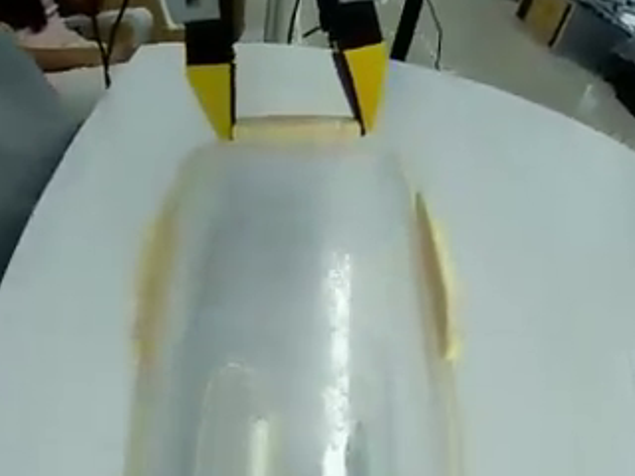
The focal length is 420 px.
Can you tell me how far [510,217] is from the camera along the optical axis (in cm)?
41.0

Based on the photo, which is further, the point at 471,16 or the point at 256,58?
the point at 471,16

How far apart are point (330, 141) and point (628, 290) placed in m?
0.40

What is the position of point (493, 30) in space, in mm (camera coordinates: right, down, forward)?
(1753, -2211, 3640)

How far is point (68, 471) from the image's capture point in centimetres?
19.0

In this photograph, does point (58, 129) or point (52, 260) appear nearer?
point (52, 260)

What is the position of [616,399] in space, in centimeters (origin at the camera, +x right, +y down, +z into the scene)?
(27.6, 12.4, 29.0)

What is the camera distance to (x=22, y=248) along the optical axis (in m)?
0.29

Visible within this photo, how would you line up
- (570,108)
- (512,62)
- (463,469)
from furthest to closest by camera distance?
1. (512,62)
2. (570,108)
3. (463,469)

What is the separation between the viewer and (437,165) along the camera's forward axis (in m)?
0.44

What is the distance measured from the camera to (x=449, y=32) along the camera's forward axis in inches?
123.91

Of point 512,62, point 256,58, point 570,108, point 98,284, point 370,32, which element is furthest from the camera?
point 512,62

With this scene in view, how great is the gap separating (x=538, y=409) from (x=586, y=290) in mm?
165

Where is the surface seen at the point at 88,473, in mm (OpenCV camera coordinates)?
(-137, 133, 192)

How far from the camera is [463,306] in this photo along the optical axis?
0.32 meters

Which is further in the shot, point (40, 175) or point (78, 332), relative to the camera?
point (40, 175)

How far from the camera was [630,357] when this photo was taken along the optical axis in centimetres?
32.5

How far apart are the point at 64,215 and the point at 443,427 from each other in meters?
0.35

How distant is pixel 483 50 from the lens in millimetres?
3049

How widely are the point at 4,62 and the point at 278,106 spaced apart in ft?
0.99

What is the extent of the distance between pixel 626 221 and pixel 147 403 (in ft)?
2.03

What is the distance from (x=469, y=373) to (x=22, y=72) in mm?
498

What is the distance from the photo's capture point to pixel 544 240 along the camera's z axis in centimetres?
40.0
